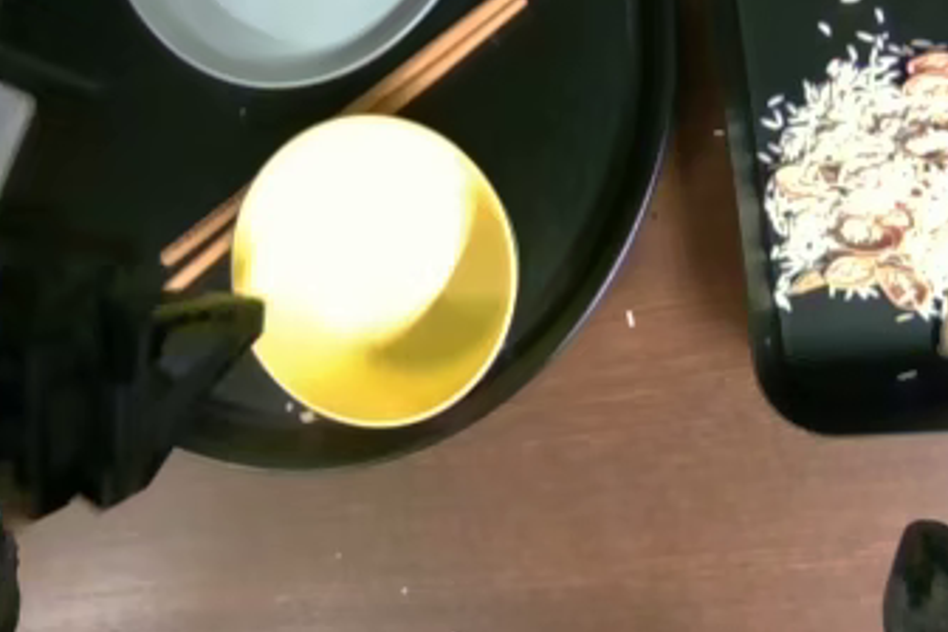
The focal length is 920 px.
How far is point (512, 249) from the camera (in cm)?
34.7
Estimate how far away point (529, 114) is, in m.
0.376
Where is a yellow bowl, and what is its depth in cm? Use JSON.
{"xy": [376, 246], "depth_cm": 39.8}
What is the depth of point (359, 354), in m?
0.392
